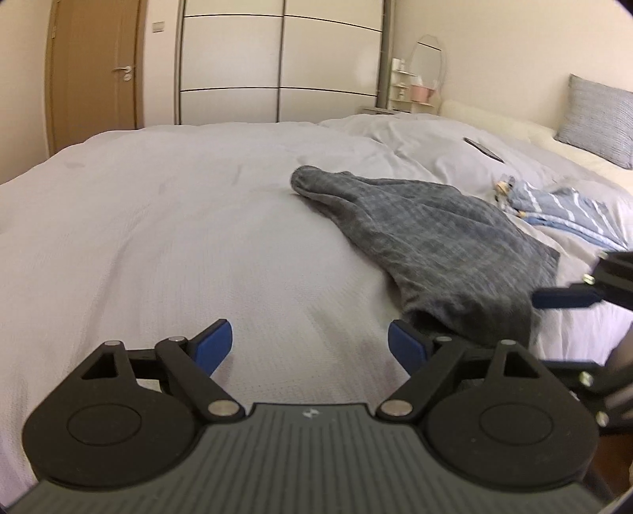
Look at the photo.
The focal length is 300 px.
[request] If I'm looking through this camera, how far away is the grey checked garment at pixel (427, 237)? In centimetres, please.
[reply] 28.0 centimetres
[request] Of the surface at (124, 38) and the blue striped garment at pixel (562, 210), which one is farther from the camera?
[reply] The surface at (124, 38)
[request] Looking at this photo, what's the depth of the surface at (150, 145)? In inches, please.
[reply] 26.9 inches
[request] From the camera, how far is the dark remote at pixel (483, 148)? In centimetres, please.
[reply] 77.0 centimetres
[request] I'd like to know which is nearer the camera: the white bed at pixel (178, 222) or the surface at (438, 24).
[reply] The white bed at pixel (178, 222)
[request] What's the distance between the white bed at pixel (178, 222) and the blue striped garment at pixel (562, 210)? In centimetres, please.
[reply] 66.5 centimetres
